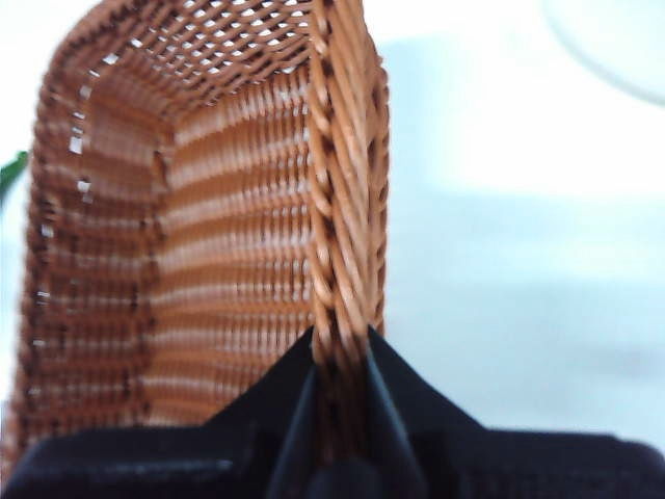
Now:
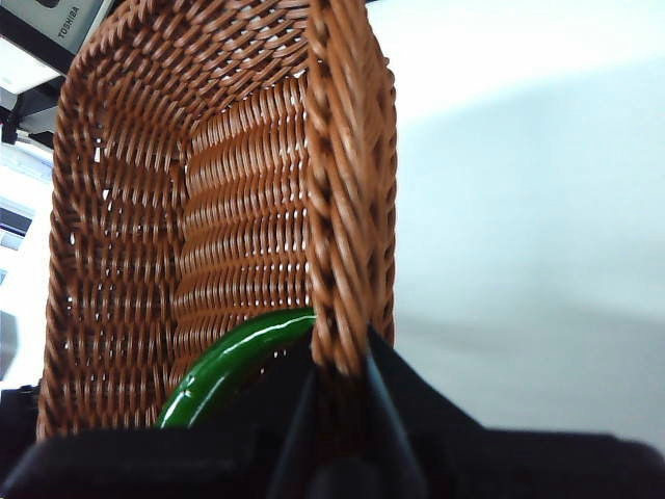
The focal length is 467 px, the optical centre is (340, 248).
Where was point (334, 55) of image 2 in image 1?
moved
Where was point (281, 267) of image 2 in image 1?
moved
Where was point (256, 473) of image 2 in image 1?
on the gripper
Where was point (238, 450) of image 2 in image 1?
on the gripper
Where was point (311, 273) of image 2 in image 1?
moved
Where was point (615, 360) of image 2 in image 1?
hidden
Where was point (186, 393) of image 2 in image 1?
moved
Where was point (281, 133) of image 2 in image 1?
moved
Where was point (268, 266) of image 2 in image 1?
moved
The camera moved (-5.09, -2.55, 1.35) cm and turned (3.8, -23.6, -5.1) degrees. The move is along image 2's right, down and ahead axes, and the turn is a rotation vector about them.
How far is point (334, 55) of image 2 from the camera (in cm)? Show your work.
Same point in image 1: it moved, so can't triangulate
Depth by eye ≈ 11.6 cm
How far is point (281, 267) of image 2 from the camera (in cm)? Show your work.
Same point in image 1: it moved, so can't triangulate
Depth by eye ≈ 21.4 cm
